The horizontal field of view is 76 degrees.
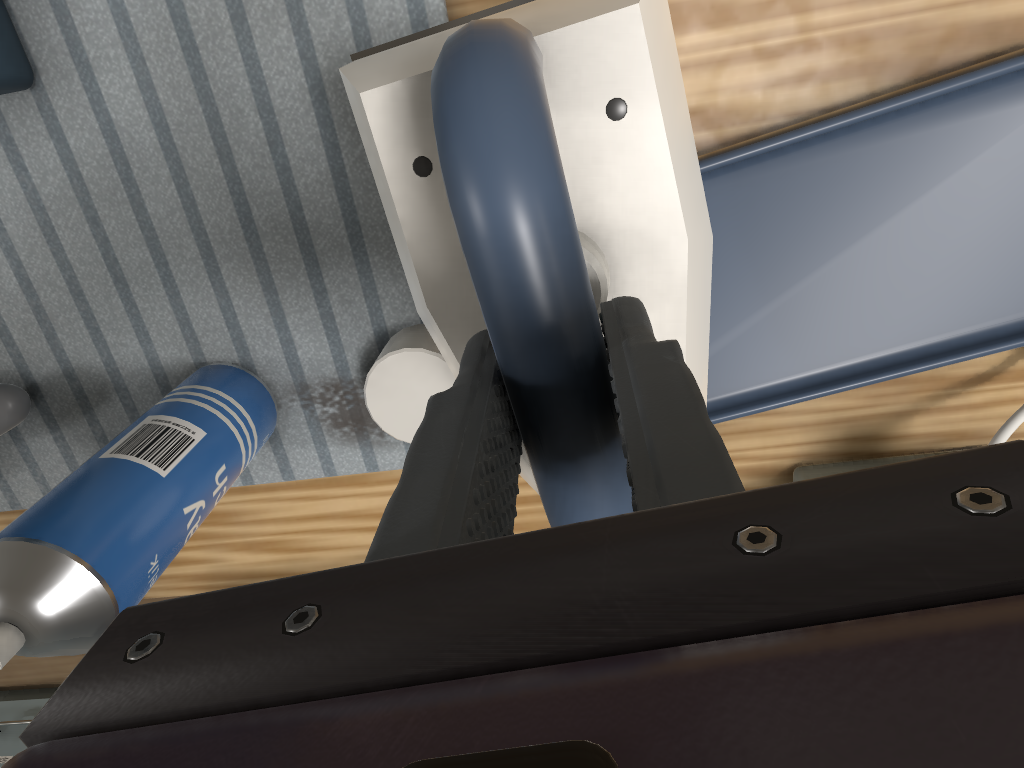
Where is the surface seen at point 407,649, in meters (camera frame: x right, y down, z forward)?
(-0.010, 0.027, 0.065)

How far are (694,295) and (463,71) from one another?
0.116 meters

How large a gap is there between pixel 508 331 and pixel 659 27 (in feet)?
0.371

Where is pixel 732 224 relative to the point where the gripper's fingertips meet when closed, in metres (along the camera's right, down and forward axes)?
(0.104, -0.077, 0.165)

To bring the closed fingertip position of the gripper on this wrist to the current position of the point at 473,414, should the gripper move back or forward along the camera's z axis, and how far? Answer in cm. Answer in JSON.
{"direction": "back", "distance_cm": 4.9}

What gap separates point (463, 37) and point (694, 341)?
0.128 meters

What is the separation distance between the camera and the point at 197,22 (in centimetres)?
33.0

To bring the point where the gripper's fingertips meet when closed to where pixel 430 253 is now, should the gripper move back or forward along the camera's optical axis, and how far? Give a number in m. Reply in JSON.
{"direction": "forward", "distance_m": 0.026}

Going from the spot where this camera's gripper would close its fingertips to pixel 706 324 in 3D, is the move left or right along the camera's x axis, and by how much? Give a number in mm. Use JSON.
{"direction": "right", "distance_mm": 57}

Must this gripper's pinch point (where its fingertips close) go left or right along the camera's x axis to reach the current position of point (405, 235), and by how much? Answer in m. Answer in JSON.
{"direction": "left", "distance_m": 0.048}

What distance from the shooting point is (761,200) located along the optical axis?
1.129 ft

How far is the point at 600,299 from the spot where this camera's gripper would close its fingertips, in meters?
0.025

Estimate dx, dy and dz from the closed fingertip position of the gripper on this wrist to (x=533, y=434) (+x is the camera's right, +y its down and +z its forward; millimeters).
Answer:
(-9, 21, -30)

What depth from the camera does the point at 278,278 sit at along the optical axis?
38.6 centimetres

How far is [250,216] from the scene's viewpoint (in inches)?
14.61

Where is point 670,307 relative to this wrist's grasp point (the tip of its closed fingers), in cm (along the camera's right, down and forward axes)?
(3.8, -1.6, 2.8)

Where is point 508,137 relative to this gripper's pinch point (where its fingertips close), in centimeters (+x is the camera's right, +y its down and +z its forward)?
(-1.5, -4.0, -5.6)

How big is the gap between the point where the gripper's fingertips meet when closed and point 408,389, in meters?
0.197

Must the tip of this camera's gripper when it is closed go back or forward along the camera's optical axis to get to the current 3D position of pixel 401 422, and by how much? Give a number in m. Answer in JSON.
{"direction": "forward", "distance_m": 0.192}

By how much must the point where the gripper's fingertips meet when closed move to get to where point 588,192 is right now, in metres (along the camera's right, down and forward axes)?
(0.009, -0.050, 0.015)
